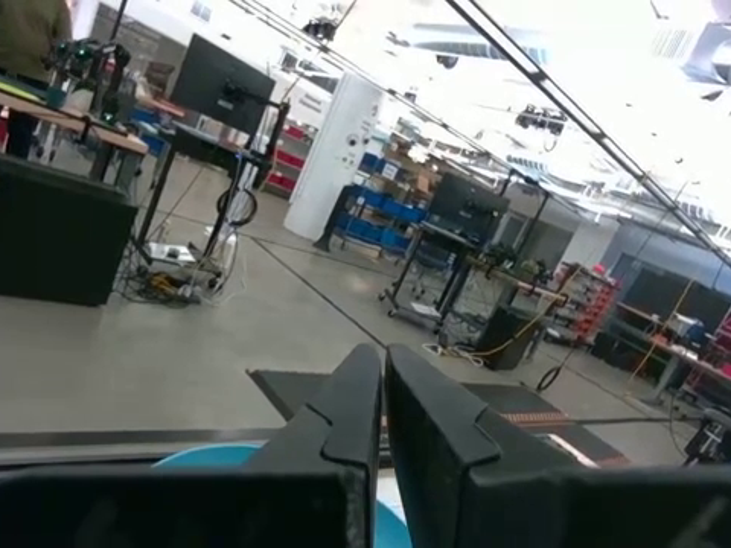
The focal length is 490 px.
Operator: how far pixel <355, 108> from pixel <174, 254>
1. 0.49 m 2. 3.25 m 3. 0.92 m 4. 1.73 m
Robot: 2
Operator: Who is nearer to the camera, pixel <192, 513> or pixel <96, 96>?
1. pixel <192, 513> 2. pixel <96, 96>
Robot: 1
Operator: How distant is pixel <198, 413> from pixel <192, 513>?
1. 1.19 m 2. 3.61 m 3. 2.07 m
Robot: 3
